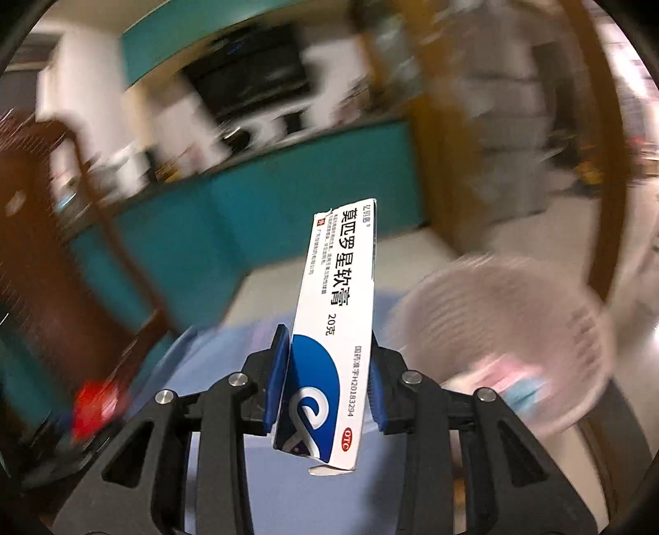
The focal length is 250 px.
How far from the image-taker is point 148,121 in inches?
51.83

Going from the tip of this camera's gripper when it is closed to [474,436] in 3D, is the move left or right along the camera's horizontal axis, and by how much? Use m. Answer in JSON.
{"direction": "right", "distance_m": 0.043}

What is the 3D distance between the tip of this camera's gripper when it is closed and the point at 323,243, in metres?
0.05

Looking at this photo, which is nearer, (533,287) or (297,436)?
(297,436)

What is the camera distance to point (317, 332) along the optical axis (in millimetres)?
108

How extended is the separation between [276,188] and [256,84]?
875 mm

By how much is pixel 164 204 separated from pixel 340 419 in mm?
1204

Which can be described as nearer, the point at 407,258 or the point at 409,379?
the point at 409,379

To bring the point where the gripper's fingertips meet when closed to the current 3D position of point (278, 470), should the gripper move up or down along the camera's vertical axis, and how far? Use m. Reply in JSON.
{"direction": "down", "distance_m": 0.172}

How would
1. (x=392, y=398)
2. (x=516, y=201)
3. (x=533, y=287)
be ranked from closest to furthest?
(x=392, y=398) < (x=533, y=287) < (x=516, y=201)

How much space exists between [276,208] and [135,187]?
0.87 m

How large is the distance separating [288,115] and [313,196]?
60.1 centimetres

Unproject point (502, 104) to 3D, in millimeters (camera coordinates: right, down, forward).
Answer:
(489, -451, 466)

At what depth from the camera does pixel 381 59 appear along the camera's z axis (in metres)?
1.35

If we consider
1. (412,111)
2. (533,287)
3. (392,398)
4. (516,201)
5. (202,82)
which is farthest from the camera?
(202,82)

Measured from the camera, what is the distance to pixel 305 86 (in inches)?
60.26

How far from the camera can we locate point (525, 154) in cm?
46.4

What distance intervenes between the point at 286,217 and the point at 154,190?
836mm

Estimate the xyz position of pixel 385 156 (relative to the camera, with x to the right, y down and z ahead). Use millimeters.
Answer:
(353, -655, 1379)

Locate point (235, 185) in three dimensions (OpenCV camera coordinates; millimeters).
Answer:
(-567, -507, 1459)

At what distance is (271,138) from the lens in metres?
1.64

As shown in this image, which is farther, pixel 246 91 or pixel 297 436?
pixel 246 91

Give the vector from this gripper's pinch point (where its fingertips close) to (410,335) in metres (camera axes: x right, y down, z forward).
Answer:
(0.101, 0.047, 0.161)

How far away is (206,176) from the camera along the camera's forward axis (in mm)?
1381

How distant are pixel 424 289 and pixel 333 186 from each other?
1260 mm

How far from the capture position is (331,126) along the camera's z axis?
4.275 feet

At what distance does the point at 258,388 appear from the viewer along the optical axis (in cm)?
7.5
